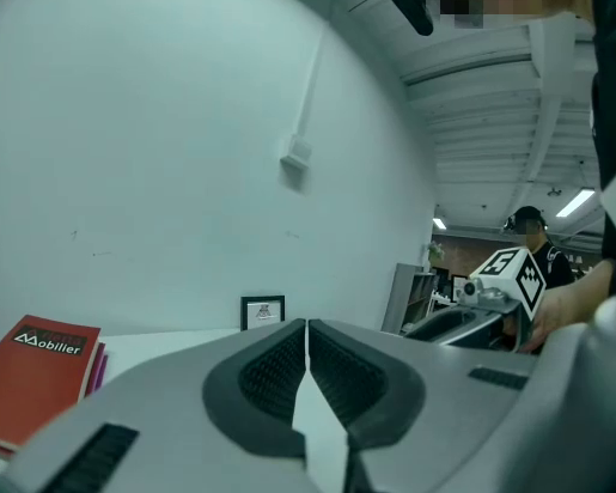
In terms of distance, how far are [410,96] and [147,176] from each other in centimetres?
195.8

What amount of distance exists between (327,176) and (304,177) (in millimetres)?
116

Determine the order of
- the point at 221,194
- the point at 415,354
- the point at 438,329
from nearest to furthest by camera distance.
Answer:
the point at 415,354
the point at 438,329
the point at 221,194

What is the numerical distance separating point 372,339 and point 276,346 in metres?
0.049

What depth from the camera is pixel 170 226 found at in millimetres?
364

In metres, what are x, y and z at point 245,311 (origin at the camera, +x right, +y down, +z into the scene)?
(-0.180, 0.193, 0.500)

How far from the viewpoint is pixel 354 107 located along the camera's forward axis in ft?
2.378

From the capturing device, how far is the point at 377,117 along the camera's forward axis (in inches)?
34.02

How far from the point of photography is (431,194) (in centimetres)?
170.6

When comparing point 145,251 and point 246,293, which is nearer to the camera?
point 145,251

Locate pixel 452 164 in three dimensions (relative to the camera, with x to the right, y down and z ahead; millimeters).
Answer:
(2264, -1233, 2227)

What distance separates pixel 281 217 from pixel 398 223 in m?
0.929

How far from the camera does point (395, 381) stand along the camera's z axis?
0.171ft

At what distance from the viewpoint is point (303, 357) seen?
0.102 m

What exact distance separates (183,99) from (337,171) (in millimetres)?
587

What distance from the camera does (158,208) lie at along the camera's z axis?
33.9cm

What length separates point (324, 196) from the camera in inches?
26.44

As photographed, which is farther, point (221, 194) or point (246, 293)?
point (246, 293)

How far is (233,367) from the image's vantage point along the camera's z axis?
5.9 cm

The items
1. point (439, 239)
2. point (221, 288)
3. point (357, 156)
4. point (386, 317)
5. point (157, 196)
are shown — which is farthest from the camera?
point (439, 239)

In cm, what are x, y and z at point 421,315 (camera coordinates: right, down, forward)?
(113.1, 69.7, 160.3)

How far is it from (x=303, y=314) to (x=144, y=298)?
1.739 feet
